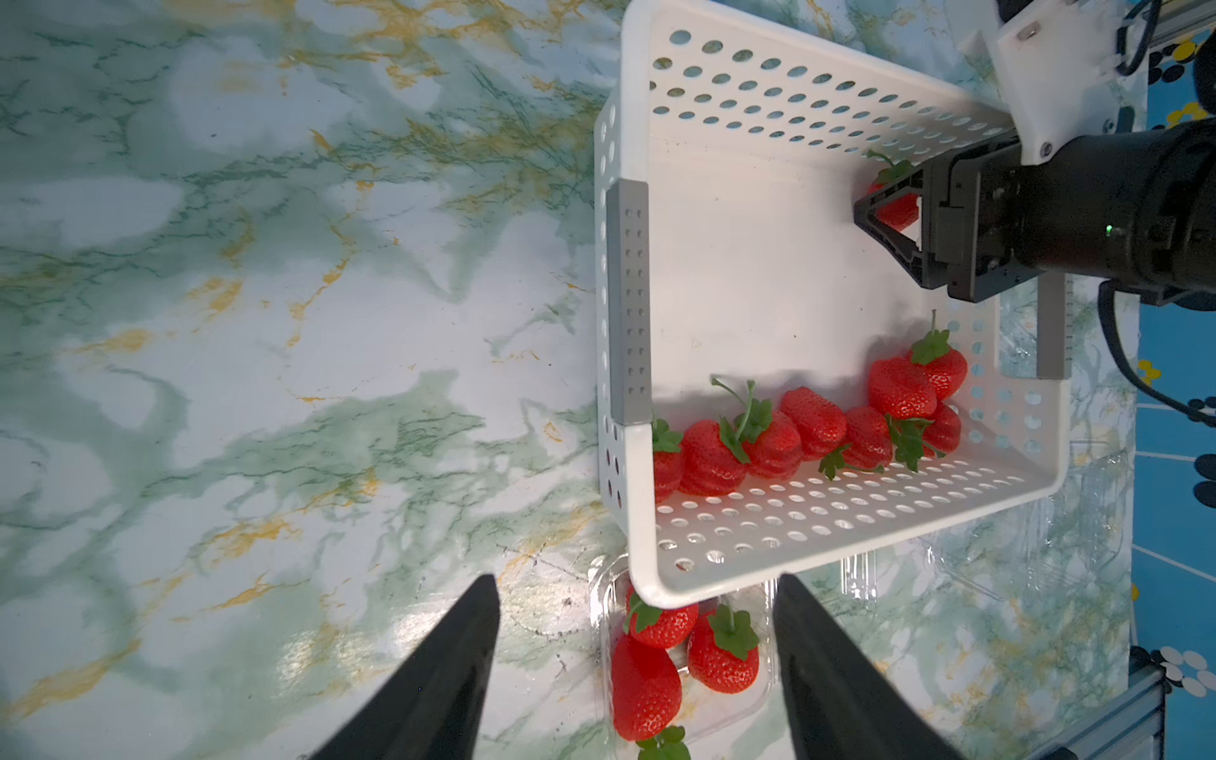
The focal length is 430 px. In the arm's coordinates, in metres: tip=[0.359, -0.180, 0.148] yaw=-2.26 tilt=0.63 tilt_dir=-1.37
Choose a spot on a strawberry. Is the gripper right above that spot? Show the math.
Strawberry: pixel (724, 642)
Spot straight below the gripper: (517, 466)
Gap right in the image ≈ 0.105 m
Gap up in the image ≈ -0.095 m
Image right, in the arm's axes = (cos(yaw), sin(yaw)) = (cos(-2.26), sin(-2.26)) = (-0.636, -0.772)
Image up, in the arm's axes = (-sin(yaw), cos(yaw)) = (0.772, -0.636)
Move = gap right * image right + gap up * image up = 0.105 * (-0.636, -0.772) + (-0.095) * (0.772, -0.636) = (-0.140, -0.021) m
New position = tip + move = (0.359, -0.180) + (-0.140, -0.021) = (0.219, -0.201) m
Distance to move = sqrt((-0.140)^2 + (-0.021)^2) = 0.142 m
Lined up (within 0.02 m)? 0.142 >= 0.02, so no
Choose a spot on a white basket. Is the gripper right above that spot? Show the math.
White basket: pixel (749, 201)
Spot straight below the gripper: (517, 466)
Gap right in the image ≈ 0.140 m
Gap up in the image ≈ 0.143 m
Image right, in the arm's axes = (cos(yaw), sin(yaw)) = (cos(-2.26), sin(-2.26)) = (-0.636, -0.772)
Image up, in the arm's axes = (-sin(yaw), cos(yaw)) = (0.772, -0.636)
Move = gap right * image right + gap up * image up = 0.140 * (-0.636, -0.772) + 0.143 * (0.772, -0.636) = (0.021, -0.199) m
New position = tip + move = (0.359, -0.180) + (0.021, -0.199) = (0.380, -0.379) m
Distance to move = sqrt(0.021^2 + (-0.199)^2) = 0.200 m
Lined up (within 0.02 m)? 0.200 >= 0.02, so no
